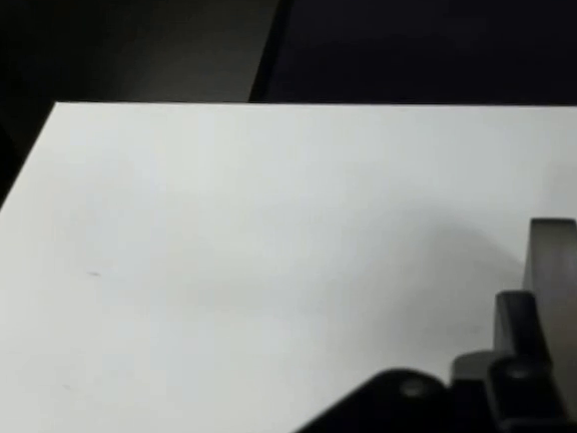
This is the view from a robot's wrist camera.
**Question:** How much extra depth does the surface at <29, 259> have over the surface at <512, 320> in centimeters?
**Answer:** 9.9 centimeters.

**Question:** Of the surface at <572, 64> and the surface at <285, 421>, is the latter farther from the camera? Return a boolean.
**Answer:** False

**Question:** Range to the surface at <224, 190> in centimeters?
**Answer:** 25.1 centimeters.

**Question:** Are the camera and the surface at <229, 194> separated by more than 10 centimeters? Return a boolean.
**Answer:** True

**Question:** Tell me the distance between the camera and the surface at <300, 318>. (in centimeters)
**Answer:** 20.9 centimeters.

